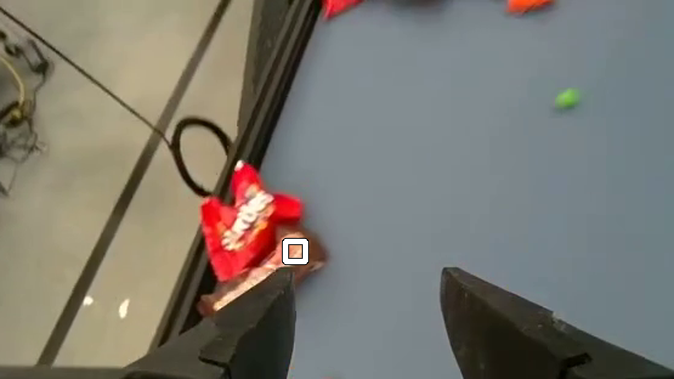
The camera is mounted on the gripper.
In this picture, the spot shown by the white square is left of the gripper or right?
Left
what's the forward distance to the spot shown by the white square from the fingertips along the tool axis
About 13.6 centimetres
